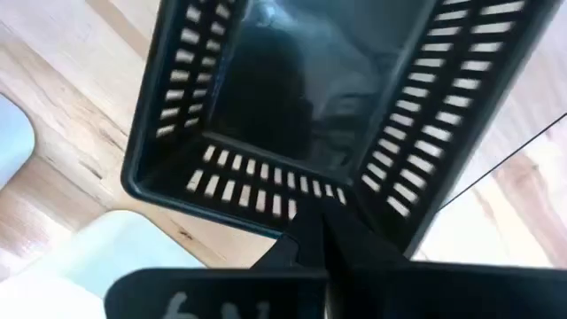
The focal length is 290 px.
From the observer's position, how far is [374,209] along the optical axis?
0.164 metres

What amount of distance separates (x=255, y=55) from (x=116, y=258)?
0.143 m

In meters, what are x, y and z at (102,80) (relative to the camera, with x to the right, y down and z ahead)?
(-0.116, -0.050, 0.178)

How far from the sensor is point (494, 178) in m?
0.220

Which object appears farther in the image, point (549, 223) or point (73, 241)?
point (549, 223)

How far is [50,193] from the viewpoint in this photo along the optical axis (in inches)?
7.87

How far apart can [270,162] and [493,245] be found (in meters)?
0.209

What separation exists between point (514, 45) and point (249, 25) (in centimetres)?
12.7

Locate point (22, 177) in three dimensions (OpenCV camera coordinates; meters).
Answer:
(-0.182, 0.012, 0.195)

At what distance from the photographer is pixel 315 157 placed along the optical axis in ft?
0.635

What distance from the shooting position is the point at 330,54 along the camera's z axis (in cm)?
17.3

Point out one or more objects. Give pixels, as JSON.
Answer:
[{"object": "black mesh basket", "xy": [292, 106]}]

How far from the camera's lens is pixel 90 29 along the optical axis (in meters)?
0.168

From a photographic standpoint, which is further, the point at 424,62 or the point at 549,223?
the point at 549,223

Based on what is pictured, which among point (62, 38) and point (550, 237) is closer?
point (62, 38)

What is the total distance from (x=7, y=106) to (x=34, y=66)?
33 mm

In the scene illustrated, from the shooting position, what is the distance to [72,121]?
0.608ft

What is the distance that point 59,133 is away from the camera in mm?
187
